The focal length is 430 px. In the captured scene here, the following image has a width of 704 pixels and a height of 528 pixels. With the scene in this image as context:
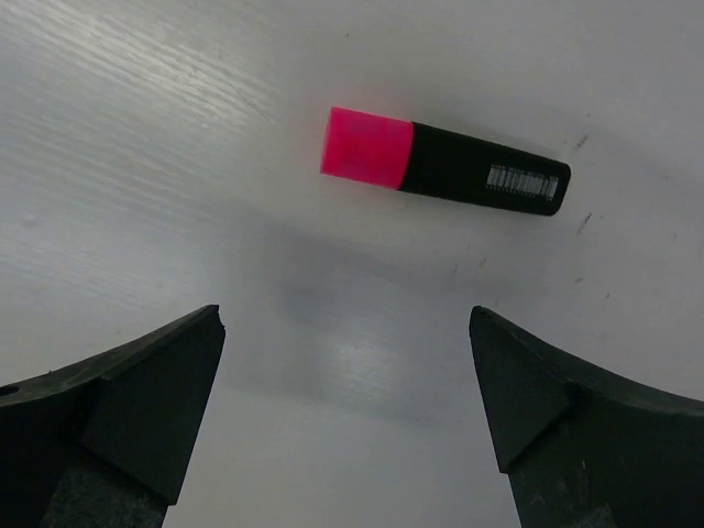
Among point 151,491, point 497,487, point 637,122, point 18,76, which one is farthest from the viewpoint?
point 497,487

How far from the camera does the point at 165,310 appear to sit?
0.191 m

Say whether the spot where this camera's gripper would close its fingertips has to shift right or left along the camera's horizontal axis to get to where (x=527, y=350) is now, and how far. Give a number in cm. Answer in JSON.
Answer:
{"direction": "right", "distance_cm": 4.5}

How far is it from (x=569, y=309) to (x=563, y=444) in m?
0.153

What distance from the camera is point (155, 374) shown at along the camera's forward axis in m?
0.103

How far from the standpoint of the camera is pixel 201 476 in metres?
0.220

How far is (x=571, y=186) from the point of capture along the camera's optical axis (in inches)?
7.71

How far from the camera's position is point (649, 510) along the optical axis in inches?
2.37

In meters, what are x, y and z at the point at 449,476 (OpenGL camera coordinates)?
(0.049, -0.121, -0.240)

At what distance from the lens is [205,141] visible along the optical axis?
0.172 meters

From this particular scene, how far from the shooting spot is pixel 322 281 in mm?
195

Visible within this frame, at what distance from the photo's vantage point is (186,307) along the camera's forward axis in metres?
0.191

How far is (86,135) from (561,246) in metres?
0.210

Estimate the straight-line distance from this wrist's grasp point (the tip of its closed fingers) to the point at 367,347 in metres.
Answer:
0.064

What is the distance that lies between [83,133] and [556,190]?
0.193 metres

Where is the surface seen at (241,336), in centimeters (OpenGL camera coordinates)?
(-5.5, -3.5, -19.9)

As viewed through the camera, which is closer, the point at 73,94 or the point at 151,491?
the point at 151,491

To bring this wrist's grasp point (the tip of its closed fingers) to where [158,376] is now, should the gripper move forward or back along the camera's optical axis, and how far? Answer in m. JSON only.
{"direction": "back", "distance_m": 0.045}

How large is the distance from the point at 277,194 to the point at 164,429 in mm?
103

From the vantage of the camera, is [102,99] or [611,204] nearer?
[102,99]

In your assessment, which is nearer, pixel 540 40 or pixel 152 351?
pixel 152 351

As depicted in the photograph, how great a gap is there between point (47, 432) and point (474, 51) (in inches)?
7.14

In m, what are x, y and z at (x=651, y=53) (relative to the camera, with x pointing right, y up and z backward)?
(0.124, 0.089, -0.182)

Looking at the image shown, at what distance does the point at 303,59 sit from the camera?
0.167m

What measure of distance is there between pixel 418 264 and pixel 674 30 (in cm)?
14.6

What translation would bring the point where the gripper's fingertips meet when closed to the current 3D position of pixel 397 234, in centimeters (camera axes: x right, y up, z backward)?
(2.2, 3.1, -4.4)

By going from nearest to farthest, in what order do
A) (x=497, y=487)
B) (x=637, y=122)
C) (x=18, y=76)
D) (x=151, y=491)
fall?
(x=151, y=491)
(x=18, y=76)
(x=637, y=122)
(x=497, y=487)
